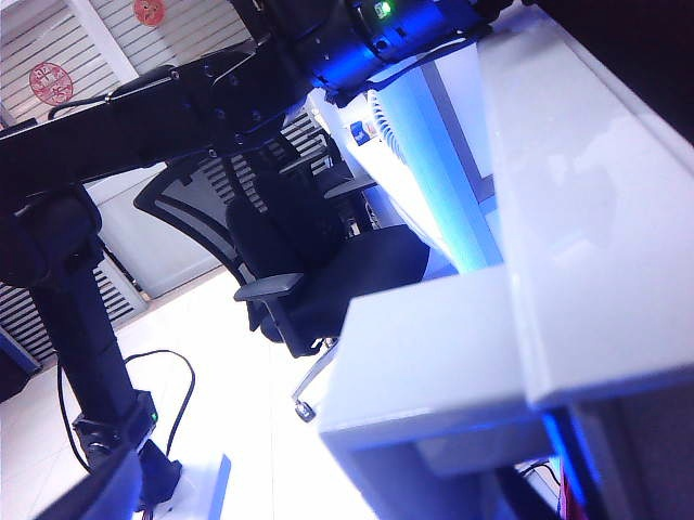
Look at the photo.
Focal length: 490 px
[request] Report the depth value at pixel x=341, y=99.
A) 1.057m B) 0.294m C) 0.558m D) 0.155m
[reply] B
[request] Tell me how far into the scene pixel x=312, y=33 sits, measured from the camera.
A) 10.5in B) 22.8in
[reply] A
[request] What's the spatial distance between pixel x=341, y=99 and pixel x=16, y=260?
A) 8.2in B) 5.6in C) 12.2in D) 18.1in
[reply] C
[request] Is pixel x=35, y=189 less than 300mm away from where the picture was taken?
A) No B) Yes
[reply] A
